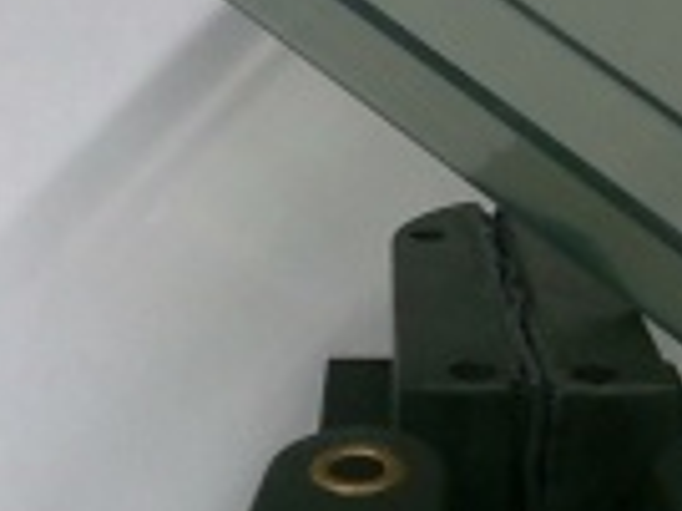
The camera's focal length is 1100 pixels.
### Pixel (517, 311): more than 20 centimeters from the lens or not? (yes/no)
No.

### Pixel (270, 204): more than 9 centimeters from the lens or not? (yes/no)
Yes.

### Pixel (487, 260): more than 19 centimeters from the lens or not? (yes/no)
No.

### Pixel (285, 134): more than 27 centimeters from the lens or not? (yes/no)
No.

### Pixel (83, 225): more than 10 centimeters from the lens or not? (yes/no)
Yes.

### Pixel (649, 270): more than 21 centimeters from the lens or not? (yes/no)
No.

